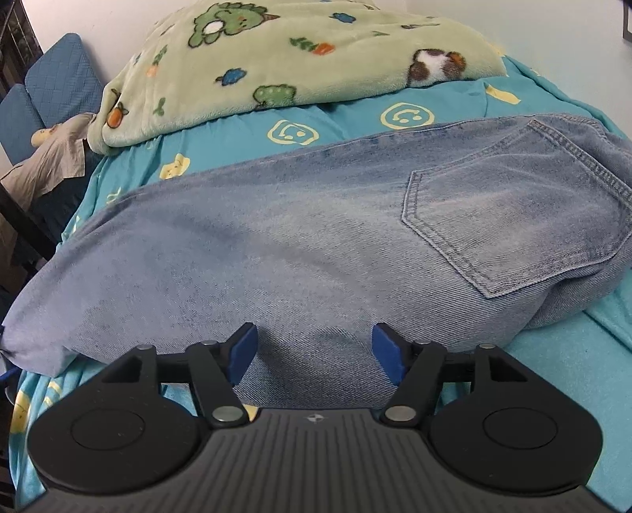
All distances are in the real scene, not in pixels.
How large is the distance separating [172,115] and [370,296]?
0.516m

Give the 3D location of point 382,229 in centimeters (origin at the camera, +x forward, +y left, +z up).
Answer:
(17.7, -4.1, 1.6)

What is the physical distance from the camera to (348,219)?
191 millimetres

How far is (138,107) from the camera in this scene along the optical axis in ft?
1.579

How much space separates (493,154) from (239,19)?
573 millimetres

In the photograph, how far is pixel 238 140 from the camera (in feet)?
1.301

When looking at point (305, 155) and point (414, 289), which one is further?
point (305, 155)

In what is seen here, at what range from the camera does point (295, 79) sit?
41.6 centimetres

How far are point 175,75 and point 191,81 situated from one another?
0.053 metres

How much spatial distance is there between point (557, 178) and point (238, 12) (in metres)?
0.659

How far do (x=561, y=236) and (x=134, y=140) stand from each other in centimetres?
68.9

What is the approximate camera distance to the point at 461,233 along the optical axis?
0.156m

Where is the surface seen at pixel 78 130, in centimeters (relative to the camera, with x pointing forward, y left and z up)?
(64.9, 76.6, 40.4)

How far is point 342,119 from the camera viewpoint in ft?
1.301

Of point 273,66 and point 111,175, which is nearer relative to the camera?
point 273,66

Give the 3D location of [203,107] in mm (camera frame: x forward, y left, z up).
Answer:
(450, 202, 265)

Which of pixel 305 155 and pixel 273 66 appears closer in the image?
pixel 305 155

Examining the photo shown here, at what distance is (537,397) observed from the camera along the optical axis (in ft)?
0.167

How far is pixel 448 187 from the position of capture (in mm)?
189

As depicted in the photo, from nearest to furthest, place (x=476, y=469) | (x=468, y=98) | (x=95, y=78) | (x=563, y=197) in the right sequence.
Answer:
(x=476, y=469), (x=563, y=197), (x=468, y=98), (x=95, y=78)

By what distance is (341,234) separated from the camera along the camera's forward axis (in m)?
0.185

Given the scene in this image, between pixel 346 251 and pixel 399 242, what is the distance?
0.106 ft

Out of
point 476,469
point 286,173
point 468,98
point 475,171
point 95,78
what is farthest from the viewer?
point 95,78
